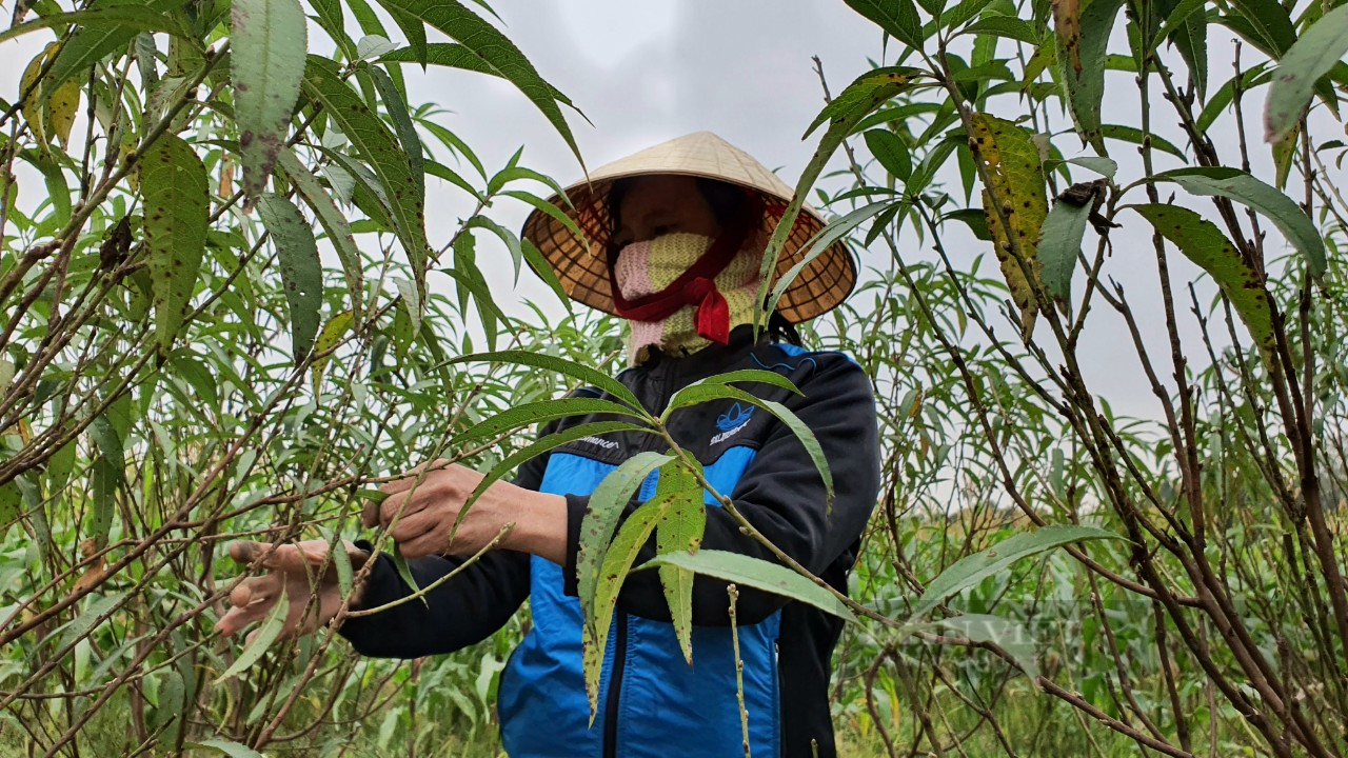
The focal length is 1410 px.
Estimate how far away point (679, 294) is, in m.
1.660
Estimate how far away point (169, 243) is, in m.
0.851
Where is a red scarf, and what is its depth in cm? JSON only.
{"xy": [696, 279], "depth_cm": 165.1}
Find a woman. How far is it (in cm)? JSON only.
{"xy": [742, 456], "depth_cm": 154.5}
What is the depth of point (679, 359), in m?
1.712
